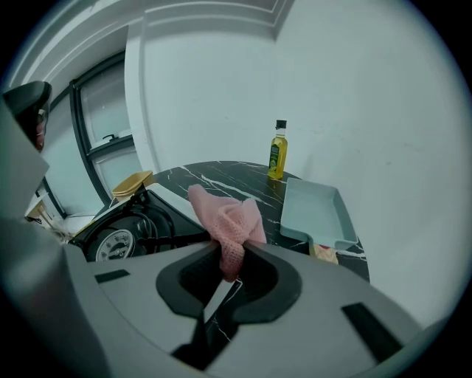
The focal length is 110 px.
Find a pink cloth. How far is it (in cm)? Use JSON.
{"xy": [226, 218], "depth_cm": 9.6}
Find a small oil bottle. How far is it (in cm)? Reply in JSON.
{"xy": [277, 151], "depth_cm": 35.8}
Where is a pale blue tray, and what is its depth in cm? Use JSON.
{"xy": [316, 207], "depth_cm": 26.3}
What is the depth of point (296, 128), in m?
0.589
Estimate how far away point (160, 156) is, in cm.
71.8
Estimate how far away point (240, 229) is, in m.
0.094
